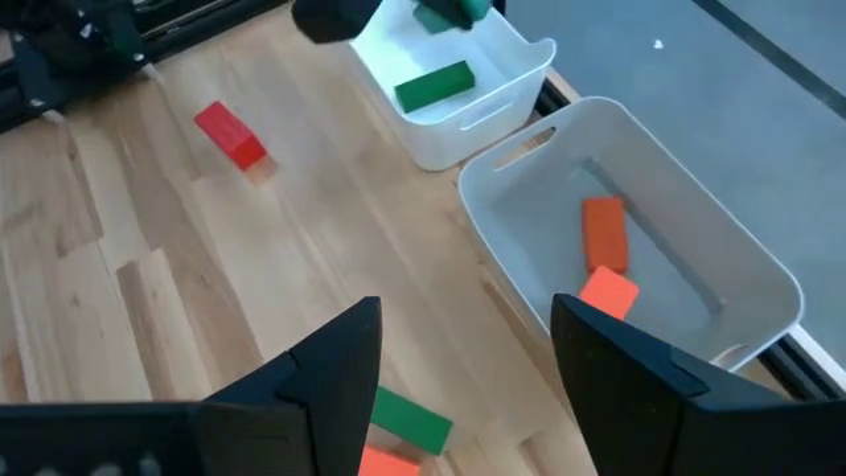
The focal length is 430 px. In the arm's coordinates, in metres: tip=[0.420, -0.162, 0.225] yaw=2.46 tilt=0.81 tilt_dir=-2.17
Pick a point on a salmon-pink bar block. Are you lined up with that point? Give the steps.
Salmon-pink bar block: pixel (610, 292)
Spot straight below the gripper: (472, 398)
Gap right in the picture ≈ 0.090 m
Gap up in the picture ≈ 0.057 m
Picture right, in the arm's axes = (cos(yaw), sin(yaw)) = (cos(2.46), sin(2.46)) = (-0.777, 0.630)
Picture up, in the arm's axes = (-sin(yaw), cos(yaw)) = (-0.630, -0.777)
Move = gap right × picture right + gap up × picture up = 0.090 × (-0.777, 0.630) + 0.057 × (-0.630, -0.777) = (-0.106, 0.012) m
Target = tip + move = (0.420, -0.162) + (-0.106, 0.012) = (0.314, -0.150) m
Distance to move = √((-0.106)² + 0.012²) = 0.107 m
Lined up (within 0.02 m)? 0.107 ≥ 0.02, so no
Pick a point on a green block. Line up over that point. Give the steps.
Green block: pixel (401, 417)
Spot straight below the gripper: (472, 398)
Gap right in the picture ≈ -0.051 m
Gap up in the picture ≈ -0.013 m
Picture right, in the arm's axes = (cos(yaw), sin(yaw)) = (cos(2.46), sin(2.46)) = (-0.777, 0.630)
Picture up, in the arm's axes = (-sin(yaw), cos(yaw)) = (-0.630, -0.777)
Move = gap right × picture right + gap up × picture up = -0.051 × (-0.777, 0.630) + (-0.013) × (-0.630, -0.777) = (0.048, -0.022) m
Target = tip + move = (0.420, -0.162) + (0.048, -0.022) = (0.468, -0.184) m
Distance to move = √(0.048² + (-0.022)²) = 0.053 m
Already lined up (within 0.02 m)? 0.053 ≥ 0.02, so no
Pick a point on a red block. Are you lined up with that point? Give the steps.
Red block: pixel (225, 127)
Spot straight below the gripper: (472, 398)
Gap right in the picture ≈ -0.218 m
Gap up in the picture ≈ 0.234 m
Picture right, in the arm's axes = (cos(yaw), sin(yaw)) = (cos(2.46), sin(2.46)) = (-0.777, 0.630)
Picture up, in the arm's axes = (-sin(yaw), cos(yaw)) = (-0.630, -0.777)
Move = gap right × picture right + gap up × picture up = -0.218 × (-0.777, 0.630) + 0.234 × (-0.630, -0.777) = (0.022, -0.319) m
Target = tip + move = (0.420, -0.162) + (0.022, -0.319) = (0.442, -0.481) m
Distance to move = √(0.022² + (-0.319)²) = 0.320 m
Lined up (within 0.02 m)? 0.320 ≥ 0.02, so no
